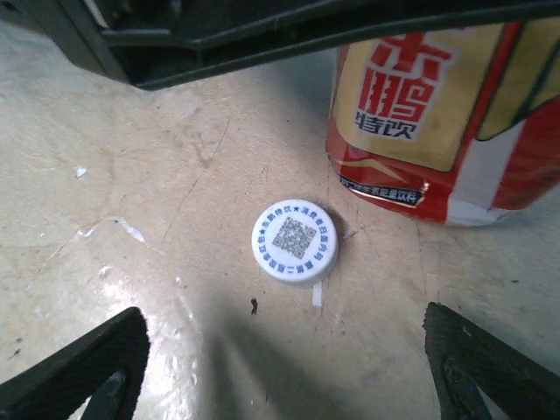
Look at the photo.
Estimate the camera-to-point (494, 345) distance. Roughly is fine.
around 7 centimeters

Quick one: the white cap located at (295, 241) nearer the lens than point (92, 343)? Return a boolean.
false

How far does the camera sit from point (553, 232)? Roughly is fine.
around 12 centimeters

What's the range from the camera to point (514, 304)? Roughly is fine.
around 11 centimeters

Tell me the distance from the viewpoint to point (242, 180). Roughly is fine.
around 14 centimeters

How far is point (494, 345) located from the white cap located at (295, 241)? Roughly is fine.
around 6 centimeters

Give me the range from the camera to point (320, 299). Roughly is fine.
around 12 centimeters

